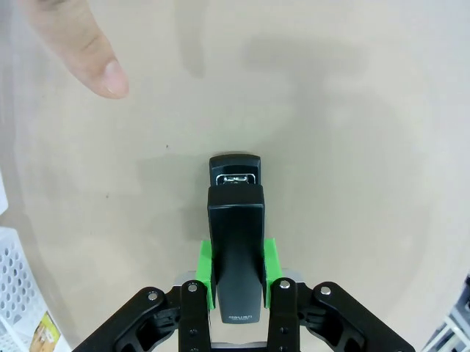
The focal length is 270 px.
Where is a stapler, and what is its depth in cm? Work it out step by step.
Pixel: (235, 220)
Edge pixels: (210, 239), (264, 238)
Apparent span = sqrt((264 - 210)^2 + (239 - 238)^2) = 54 px
Actual span: about 2.5 cm
Depth = focal length * actual span / apparent span = 270 * 2.5 / 54 = 12.5 cm
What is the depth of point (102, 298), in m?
0.217
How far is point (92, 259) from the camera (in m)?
0.202
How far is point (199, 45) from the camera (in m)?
0.149
